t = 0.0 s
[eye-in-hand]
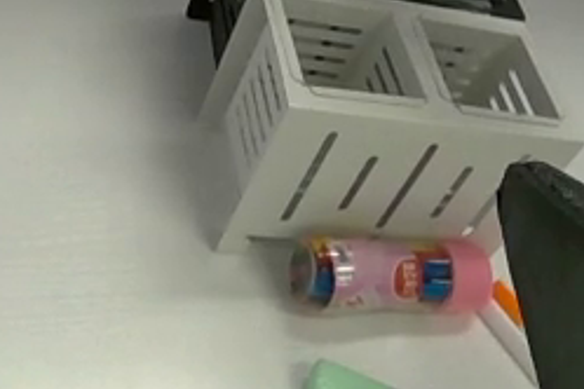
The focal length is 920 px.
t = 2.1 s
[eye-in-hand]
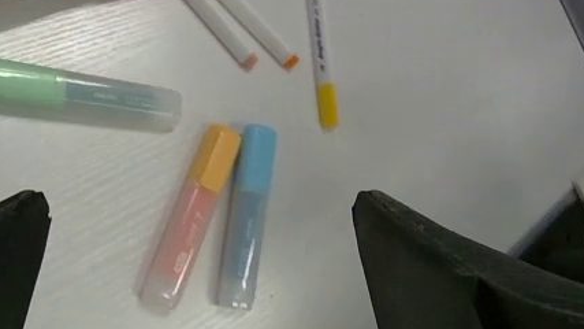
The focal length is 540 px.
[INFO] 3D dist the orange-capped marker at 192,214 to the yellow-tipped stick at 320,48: 0.17 m
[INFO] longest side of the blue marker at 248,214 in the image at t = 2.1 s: 0.12 m
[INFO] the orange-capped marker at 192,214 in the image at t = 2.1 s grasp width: 0.02 m
